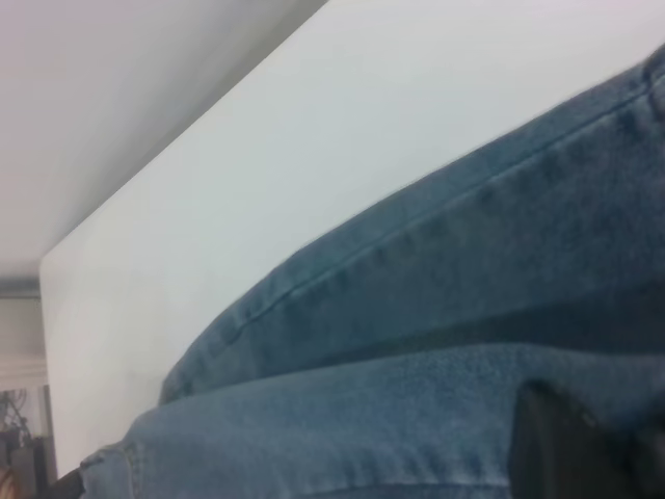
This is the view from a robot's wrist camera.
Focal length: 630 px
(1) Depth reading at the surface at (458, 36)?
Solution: About 252 millimetres.
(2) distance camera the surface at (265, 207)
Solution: Looks like 376 millimetres.
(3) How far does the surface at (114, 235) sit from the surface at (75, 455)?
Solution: Just about 328 millimetres.
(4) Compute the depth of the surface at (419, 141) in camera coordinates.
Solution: 269 millimetres.
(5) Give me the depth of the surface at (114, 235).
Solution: That's 619 millimetres.
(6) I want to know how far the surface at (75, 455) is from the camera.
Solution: It's 783 millimetres away.
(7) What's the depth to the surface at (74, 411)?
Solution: Maybe 773 millimetres.
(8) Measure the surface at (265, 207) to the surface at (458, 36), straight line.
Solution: approx 163 millimetres
